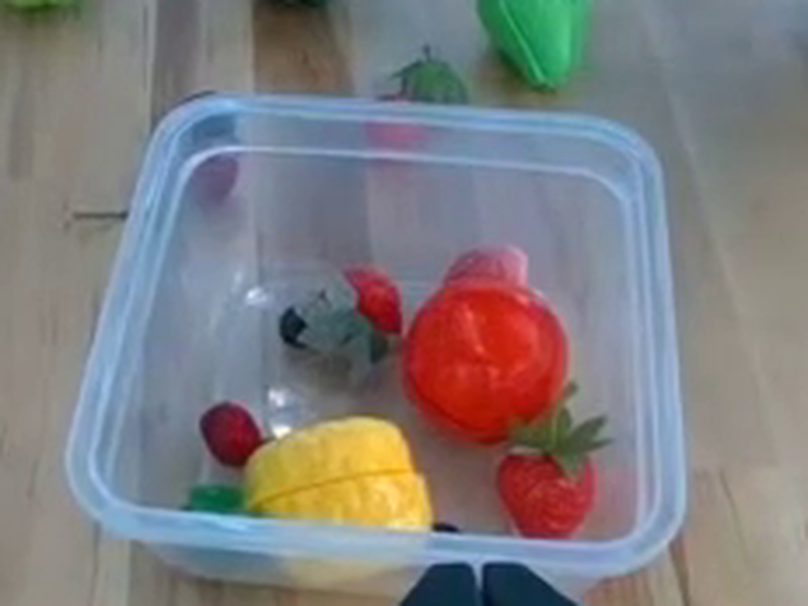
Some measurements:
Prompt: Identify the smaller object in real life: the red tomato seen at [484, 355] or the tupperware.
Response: The red tomato.

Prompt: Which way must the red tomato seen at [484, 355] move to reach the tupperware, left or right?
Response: Left.

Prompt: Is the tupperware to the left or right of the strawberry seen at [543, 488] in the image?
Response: Left.

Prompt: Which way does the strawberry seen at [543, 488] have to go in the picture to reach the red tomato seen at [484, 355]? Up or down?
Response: Up.

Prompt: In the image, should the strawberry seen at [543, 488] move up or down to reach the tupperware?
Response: Up.

